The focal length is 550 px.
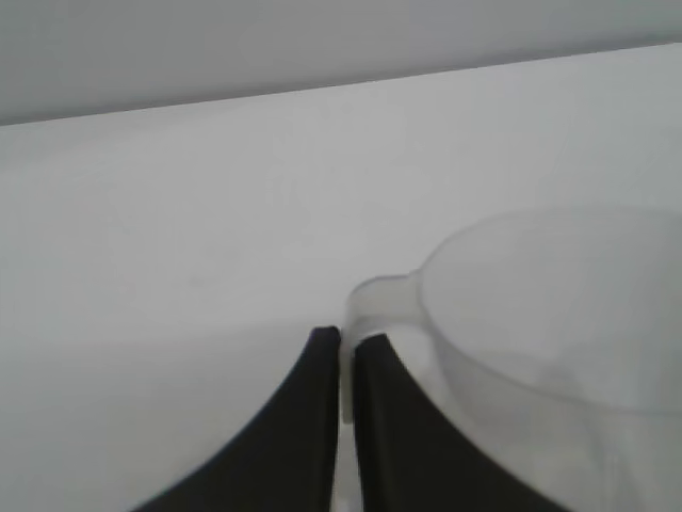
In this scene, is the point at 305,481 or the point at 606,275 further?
the point at 606,275

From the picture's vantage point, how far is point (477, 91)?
0.326 metres

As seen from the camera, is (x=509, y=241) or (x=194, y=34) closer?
(x=509, y=241)

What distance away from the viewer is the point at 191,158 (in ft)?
0.968

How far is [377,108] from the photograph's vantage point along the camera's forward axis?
32.0cm

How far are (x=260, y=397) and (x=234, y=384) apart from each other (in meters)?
0.011

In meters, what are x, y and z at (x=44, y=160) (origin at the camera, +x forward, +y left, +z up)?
(0.305, 0.167, 0.045)

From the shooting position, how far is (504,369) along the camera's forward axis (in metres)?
0.188

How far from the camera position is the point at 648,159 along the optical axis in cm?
26.4

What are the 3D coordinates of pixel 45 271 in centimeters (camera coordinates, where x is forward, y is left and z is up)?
(23.8, 13.0, -1.3)

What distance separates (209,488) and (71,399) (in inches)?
5.88

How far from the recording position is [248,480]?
66 millimetres

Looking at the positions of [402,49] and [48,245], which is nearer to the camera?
[48,245]

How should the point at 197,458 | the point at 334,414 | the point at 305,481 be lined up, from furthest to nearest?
the point at 197,458 > the point at 334,414 > the point at 305,481

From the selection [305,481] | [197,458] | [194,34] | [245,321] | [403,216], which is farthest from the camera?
[194,34]

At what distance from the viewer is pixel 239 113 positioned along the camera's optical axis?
326mm

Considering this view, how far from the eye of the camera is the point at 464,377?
0.620 ft

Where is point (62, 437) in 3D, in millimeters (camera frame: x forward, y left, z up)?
(179, 92, -63)

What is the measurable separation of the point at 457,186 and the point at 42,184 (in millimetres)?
213

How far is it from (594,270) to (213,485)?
0.188 metres

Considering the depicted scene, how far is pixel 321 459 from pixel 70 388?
15.4 centimetres

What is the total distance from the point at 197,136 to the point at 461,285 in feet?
0.585

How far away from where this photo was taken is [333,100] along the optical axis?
0.330 meters
